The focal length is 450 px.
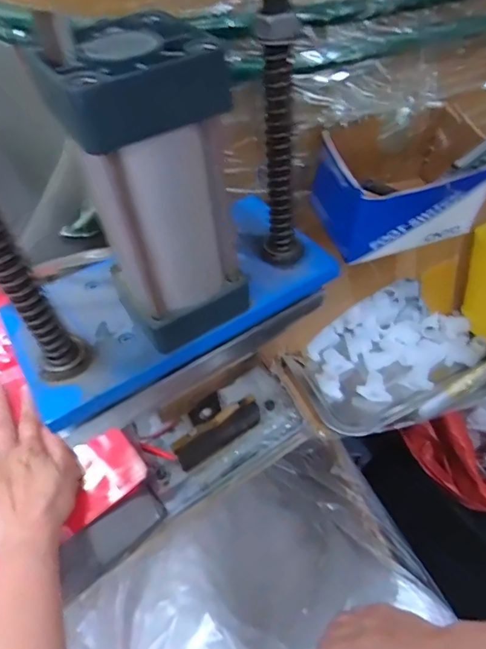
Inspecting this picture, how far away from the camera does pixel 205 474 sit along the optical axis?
1.614 ft

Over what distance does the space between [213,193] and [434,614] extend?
0.496 metres

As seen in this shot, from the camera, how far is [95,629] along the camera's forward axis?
556 millimetres

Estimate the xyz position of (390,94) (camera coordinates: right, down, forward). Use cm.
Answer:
(12.1, -18.8, 36.4)

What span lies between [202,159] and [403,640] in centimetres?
47.0

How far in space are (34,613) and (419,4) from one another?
1.693ft

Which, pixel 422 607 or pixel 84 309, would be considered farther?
pixel 422 607

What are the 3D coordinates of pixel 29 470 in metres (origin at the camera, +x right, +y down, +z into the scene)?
(-0.197, 0.135, 0.429)

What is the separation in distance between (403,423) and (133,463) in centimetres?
29.7

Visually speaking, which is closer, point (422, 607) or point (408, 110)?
point (408, 110)

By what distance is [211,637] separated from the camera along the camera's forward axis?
46.3 cm

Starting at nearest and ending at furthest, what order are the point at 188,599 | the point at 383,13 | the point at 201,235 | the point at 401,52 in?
the point at 201,235, the point at 383,13, the point at 401,52, the point at 188,599

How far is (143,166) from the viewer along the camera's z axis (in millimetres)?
225

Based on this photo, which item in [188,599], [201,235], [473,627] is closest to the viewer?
[201,235]

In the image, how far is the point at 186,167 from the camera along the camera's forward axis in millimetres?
239

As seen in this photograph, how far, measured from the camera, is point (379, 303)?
57.0cm

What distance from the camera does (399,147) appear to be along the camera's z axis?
1.277 feet

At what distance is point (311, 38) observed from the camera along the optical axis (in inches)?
12.50

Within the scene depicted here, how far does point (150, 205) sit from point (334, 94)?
0.201 m

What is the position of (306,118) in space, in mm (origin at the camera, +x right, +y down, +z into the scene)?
(53, -169, 368)

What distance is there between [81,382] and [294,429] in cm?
29.8

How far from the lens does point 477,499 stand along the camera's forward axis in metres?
0.936

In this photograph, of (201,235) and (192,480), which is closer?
(201,235)
